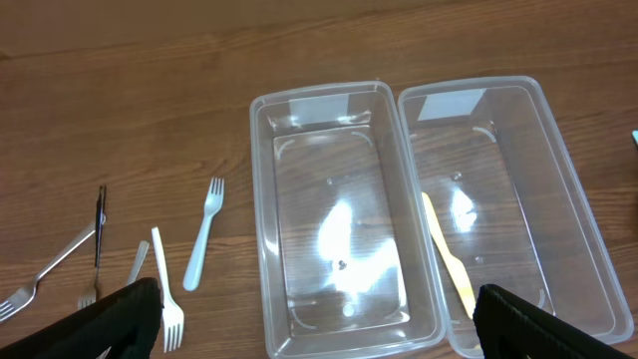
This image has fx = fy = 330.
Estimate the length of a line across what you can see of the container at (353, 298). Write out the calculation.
True span ≈ 18.6 cm
Edges: (256, 228), (419, 215)
Span in the image = √((419 − 256)² + (228 − 215)²) = 164 px
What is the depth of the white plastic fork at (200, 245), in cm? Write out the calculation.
True span ≈ 16.2 cm
Edges: (188, 289), (220, 178)
Span in the image = √((220 − 188)² + (289 − 178)²) = 116 px
Distance from the camera = focal length × true span / span in the image = 330 × 16.2 / 116 = 46.1 cm
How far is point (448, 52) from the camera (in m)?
0.553
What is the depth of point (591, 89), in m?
0.521
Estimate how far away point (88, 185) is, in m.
0.495
